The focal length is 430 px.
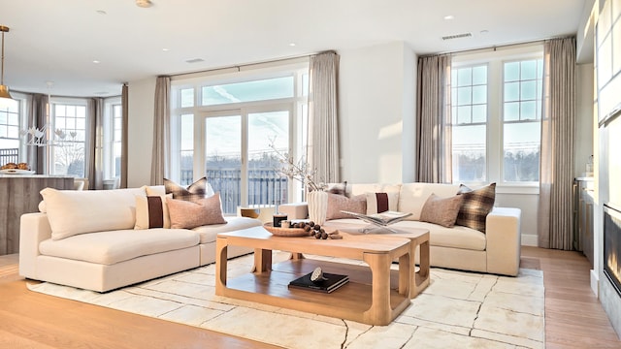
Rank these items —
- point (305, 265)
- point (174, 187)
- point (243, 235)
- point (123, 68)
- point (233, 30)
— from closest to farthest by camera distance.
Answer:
1. point (243, 235)
2. point (305, 265)
3. point (174, 187)
4. point (233, 30)
5. point (123, 68)

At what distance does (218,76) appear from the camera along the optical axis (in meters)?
7.06

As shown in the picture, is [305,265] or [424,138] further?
[424,138]

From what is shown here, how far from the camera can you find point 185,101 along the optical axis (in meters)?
7.66

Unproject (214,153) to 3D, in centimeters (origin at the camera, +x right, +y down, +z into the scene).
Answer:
(-165, -36, 738)

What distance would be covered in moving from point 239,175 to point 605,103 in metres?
5.34

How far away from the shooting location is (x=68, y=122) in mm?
9461

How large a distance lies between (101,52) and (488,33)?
5227 millimetres

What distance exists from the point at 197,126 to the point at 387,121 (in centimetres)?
351

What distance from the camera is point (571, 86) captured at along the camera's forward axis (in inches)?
205

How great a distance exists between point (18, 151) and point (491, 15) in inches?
361

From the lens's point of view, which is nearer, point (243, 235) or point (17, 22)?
point (243, 235)

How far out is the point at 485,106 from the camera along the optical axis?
19.4ft

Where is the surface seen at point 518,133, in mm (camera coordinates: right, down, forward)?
(2788, -552, 5730)

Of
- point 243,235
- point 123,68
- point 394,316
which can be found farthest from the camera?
point 123,68

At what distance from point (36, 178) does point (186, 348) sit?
4.07m

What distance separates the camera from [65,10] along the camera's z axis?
4.54 m

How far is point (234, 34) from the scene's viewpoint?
5.32 metres

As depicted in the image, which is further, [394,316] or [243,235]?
[243,235]

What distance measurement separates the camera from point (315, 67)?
6.08m

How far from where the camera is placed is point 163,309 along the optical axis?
2.78 metres

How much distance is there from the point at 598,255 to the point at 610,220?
67 cm

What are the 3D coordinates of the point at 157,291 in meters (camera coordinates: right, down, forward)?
(-1.14, 0.87, 3.19)
